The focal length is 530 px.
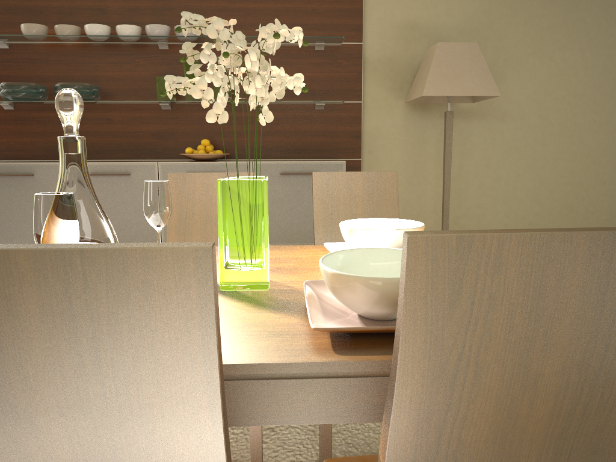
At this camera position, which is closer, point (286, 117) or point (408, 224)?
point (408, 224)

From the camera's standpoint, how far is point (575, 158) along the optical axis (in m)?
3.99

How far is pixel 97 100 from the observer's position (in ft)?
11.4

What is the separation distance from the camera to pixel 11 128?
3.73 m

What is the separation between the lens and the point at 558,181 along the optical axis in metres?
4.01

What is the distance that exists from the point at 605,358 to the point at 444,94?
294 centimetres

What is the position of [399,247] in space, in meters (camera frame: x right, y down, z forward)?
(0.24, 0.04, 1.39)

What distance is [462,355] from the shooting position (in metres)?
0.59

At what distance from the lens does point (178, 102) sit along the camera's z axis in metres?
3.56

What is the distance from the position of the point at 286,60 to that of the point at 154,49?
914mm

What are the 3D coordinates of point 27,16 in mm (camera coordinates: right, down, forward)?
(-1904, -1458, 3627)

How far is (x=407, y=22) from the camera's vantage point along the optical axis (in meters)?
3.79

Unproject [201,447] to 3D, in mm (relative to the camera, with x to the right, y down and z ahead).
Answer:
(-110, 225, 553)

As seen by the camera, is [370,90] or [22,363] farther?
[370,90]

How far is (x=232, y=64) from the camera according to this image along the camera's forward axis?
111cm

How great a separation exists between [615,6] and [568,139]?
982mm

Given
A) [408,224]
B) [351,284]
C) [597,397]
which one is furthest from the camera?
[408,224]

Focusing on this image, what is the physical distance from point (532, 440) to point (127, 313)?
51 centimetres

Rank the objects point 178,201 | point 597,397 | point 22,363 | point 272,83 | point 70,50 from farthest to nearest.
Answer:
point 70,50 → point 178,201 → point 272,83 → point 597,397 → point 22,363

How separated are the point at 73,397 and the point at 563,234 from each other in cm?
52

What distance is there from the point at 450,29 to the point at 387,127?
82 cm

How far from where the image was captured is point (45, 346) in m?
0.50

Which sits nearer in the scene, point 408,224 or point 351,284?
point 351,284
